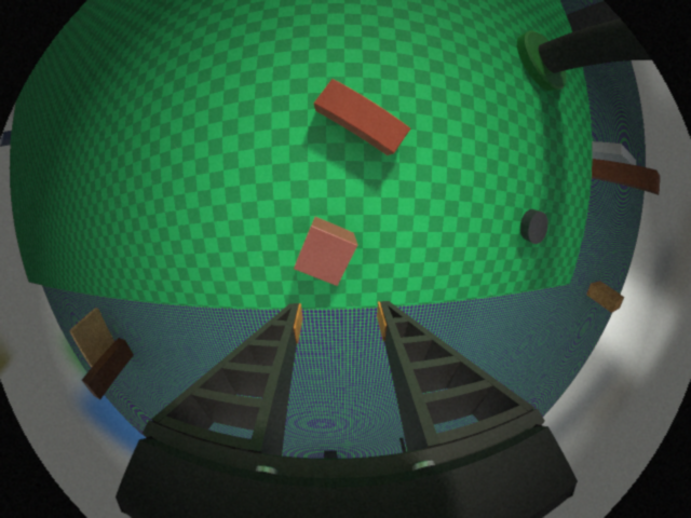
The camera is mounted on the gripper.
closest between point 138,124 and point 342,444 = point 138,124
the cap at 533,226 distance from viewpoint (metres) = 0.209
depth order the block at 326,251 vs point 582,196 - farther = point 582,196
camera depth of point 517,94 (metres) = 0.165
